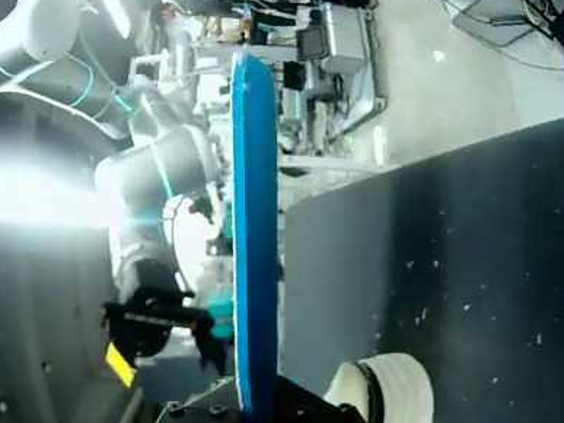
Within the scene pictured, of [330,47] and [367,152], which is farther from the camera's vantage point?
[367,152]

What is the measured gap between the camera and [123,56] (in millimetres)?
4038

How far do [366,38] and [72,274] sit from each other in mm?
4255

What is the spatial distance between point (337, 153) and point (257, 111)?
246.5 cm

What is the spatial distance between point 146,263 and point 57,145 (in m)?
3.644

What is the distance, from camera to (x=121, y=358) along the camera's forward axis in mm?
216

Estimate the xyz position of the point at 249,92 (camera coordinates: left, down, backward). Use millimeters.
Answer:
(7, -30, -72)

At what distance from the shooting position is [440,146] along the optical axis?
1180 millimetres

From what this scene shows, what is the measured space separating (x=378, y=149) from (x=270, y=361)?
184.4cm

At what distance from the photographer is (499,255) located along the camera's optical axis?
4.95 inches

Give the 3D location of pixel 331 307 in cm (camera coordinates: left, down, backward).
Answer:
(-6.5, 12.1, -38.1)

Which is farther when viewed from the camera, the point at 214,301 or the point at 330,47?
the point at 214,301

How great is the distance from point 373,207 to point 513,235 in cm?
16.1

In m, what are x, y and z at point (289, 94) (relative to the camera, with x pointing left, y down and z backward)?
(-0.090, -1.235, -3.073)

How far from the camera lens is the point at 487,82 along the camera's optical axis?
0.855 metres

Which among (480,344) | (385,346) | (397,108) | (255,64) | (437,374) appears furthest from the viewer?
(397,108)

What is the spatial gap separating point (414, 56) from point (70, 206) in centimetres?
288.2

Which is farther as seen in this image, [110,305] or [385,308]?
[110,305]

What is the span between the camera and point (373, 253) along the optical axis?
0.273 metres

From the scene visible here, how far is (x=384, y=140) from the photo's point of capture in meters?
1.694

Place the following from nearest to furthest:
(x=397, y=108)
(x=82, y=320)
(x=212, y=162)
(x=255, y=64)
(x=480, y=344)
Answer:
1. (x=255, y=64)
2. (x=480, y=344)
3. (x=212, y=162)
4. (x=397, y=108)
5. (x=82, y=320)

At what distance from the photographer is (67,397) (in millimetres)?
2778

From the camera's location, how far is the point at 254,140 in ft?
0.240
